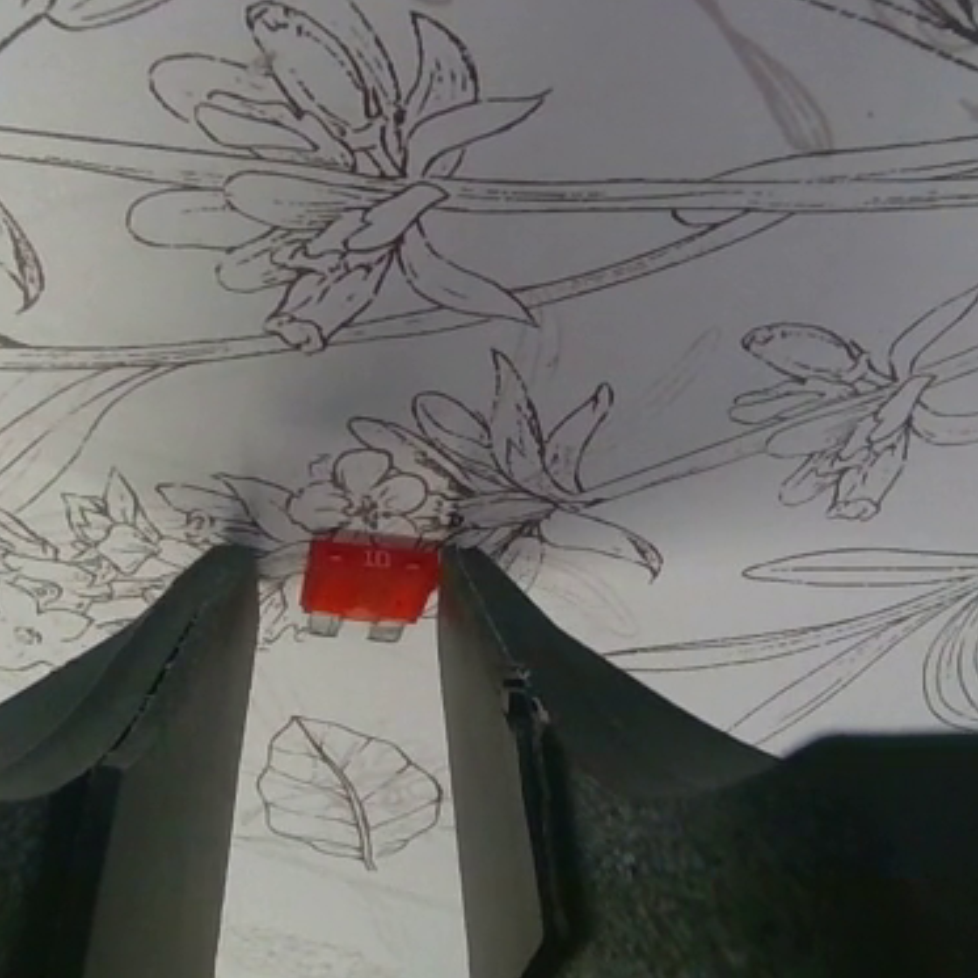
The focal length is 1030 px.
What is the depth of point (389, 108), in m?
0.111
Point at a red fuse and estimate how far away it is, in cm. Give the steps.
Pixel: (373, 580)
Opposite edges: (365, 621), (374, 538)
Size in the image = sqrt((374 - 365)**2 + (621 - 538)**2) = 83 px
Actual size ~ 1.3 cm
Distance = focal length * actual size / size in the image = 1030 * 1.3 / 83 = 16.1 cm
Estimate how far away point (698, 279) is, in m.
0.126
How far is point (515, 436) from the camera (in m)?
0.139
